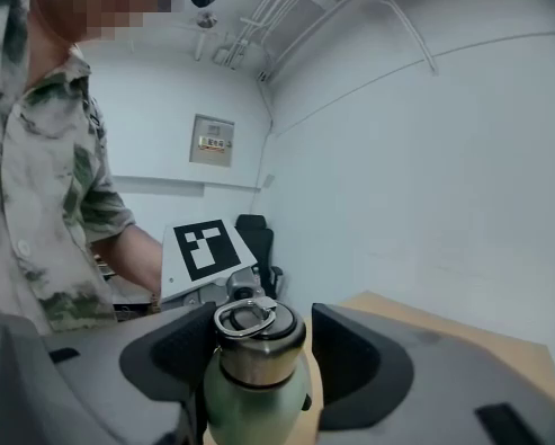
Prompt: Work out how far the surface at column 313, row 144 is from the camera's viewpoint.
[A] 244.7cm
[B] 150.6cm
Response: B

Prompt: i need the depth for the surface at column 397, row 130
[A] 87.6cm
[B] 123.4cm
Response: A

Prompt: Tell me the distance from the camera to the surface at column 385, row 199.
[A] 44.3cm
[B] 97.1cm
Response: B

Prompt: What's the z-distance of the surface at column 340, row 140 from the camera?
[A] 40.3cm
[B] 125.4cm
[C] 71.1cm
Response: B

Prompt: Am I right that the surface at column 392, row 105 is closer to the camera than the surface at column 267, row 105, or not?
[A] No
[B] Yes
Response: B

Prompt: Any idea how far the surface at column 267, row 105 is from the surface at column 313, row 144?
[A] 116.1cm
[B] 284.9cm
[C] 181.9cm
Response: A

Prompt: Judge whether the surface at column 355, row 202 lies more than 250cm away from the camera.
[A] Yes
[B] No
Response: B

